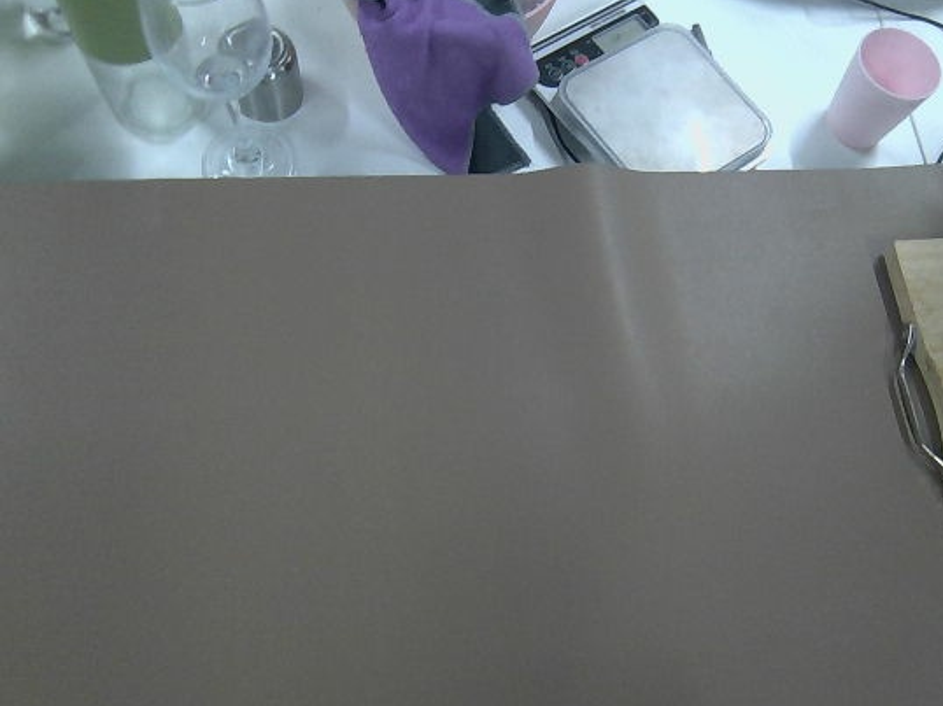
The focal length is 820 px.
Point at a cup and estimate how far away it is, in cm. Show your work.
Location: (894, 70)
Endpoints: (852, 62), (907, 116)
Span in the image = √((907 - 852)² + (116 - 62)²) = 77 px
True span ≈ 6.6 cm
Depth = focal length × true span / span in the image = 820 × 6.6 / 77 = 70.3 cm
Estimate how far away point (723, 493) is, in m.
0.508
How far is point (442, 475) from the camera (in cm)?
48.4
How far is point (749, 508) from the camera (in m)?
0.507
